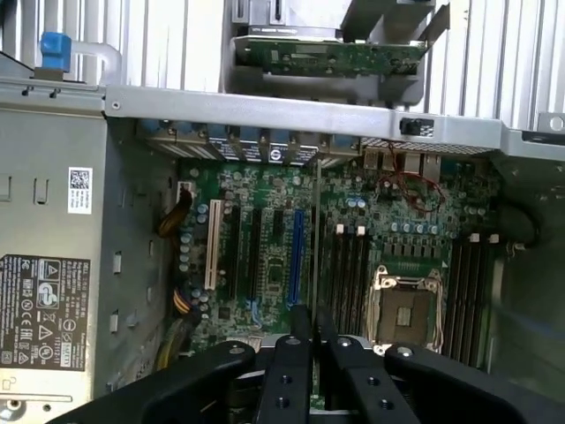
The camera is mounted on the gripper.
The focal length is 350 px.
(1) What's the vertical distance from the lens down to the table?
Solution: About 13.8 inches.
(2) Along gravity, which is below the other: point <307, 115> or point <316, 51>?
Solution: Point <316, 51>.
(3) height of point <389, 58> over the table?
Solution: About 2.5 inches.
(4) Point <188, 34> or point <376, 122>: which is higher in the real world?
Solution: Point <376, 122>.
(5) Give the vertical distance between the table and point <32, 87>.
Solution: About 6.3 inches.
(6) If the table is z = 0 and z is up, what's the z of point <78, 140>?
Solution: About 6.1 inches.
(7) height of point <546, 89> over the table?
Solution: About 0.0 inches.
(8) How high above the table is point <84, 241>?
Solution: About 5.9 inches.
